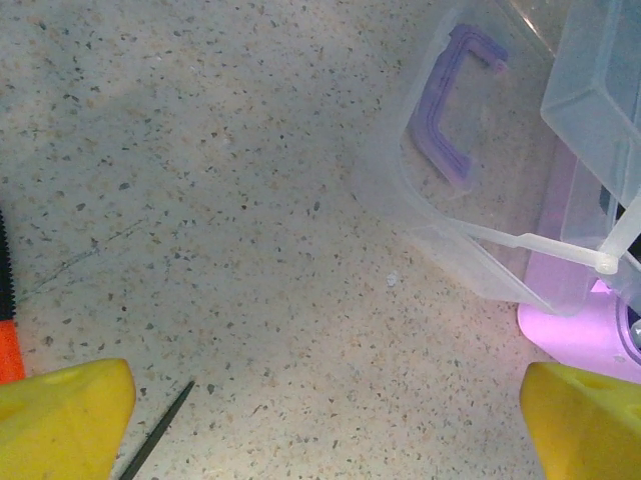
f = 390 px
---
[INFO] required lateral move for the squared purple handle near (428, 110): right
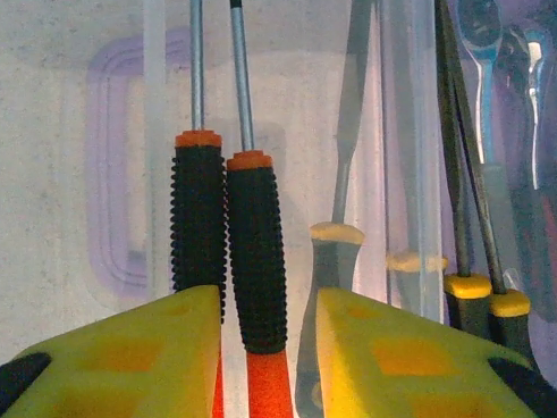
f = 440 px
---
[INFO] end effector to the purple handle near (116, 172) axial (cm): 11.8
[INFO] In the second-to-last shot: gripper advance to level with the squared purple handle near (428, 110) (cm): 20.7
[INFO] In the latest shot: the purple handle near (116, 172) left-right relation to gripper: left
